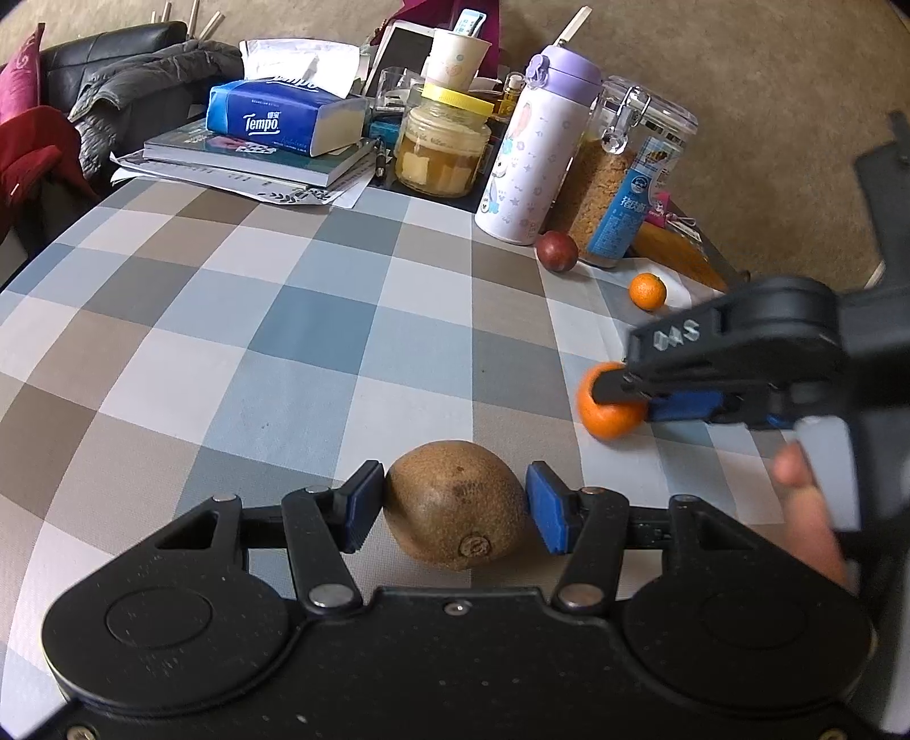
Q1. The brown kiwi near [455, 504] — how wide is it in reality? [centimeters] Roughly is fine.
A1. 5

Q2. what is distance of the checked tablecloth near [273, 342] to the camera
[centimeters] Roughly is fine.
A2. 22

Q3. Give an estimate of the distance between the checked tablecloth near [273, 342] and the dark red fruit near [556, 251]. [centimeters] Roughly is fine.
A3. 25

